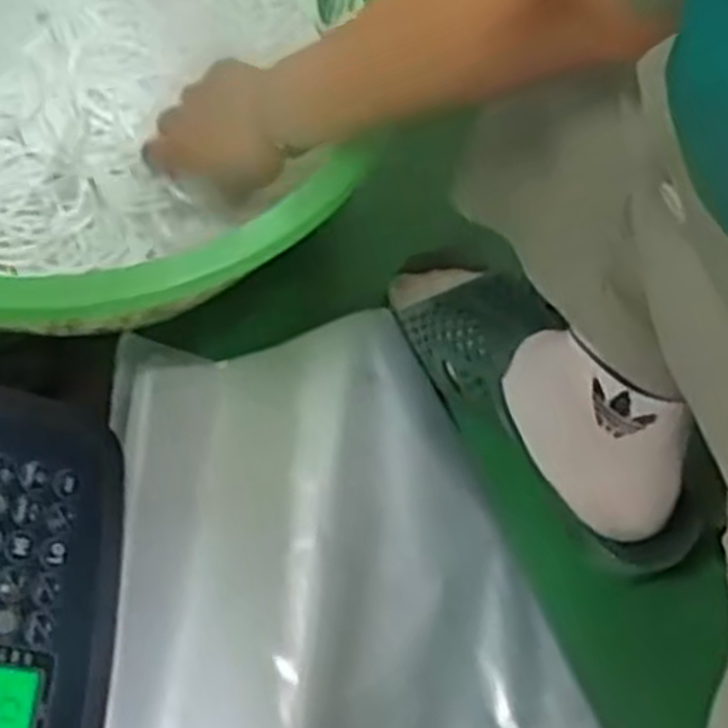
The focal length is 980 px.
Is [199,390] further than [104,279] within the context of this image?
Yes

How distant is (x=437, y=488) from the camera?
617mm

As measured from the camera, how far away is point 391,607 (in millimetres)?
582

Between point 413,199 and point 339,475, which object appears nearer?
point 339,475

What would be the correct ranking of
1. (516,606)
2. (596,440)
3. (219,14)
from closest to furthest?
(596,440) → (516,606) → (219,14)

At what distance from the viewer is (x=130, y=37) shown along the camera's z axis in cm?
66.6

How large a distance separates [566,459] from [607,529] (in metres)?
0.047

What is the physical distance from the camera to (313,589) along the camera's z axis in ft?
1.856

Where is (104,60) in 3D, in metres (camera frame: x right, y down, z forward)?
(-0.182, -0.212, 0.660)

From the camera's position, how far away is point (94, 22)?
26.28 inches

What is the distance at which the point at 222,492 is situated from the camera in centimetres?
65.4

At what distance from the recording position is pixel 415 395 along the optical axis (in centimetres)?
62.6

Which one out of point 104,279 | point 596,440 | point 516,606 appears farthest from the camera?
point 516,606

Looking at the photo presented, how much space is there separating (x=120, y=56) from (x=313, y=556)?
1.199ft

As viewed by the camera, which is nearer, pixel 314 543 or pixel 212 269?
pixel 212 269

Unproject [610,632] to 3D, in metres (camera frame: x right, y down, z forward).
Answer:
(0.144, 0.156, 0.614)

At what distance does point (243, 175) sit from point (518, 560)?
0.287 metres

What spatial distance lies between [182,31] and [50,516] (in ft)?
1.181

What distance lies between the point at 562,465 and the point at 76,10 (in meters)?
0.453

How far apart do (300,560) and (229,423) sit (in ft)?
0.369

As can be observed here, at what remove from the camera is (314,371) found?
2.011 feet

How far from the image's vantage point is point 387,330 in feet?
2.075

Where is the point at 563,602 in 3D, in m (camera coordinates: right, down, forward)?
(0.117, 0.140, 0.616)
